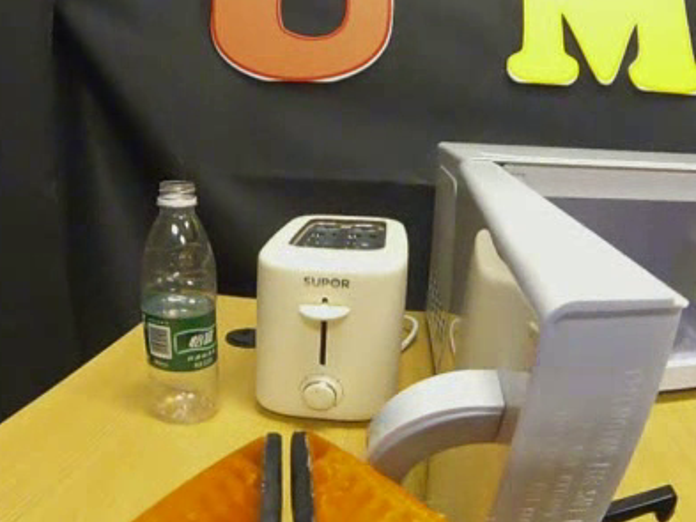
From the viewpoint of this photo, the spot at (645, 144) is 770 mm away.
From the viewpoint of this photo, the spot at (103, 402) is 445 mm away.
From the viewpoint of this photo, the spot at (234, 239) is 817 mm away.
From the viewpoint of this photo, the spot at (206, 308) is 427 mm away.
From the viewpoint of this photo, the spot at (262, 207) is 804 mm away.
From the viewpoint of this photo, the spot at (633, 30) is 733 mm away.
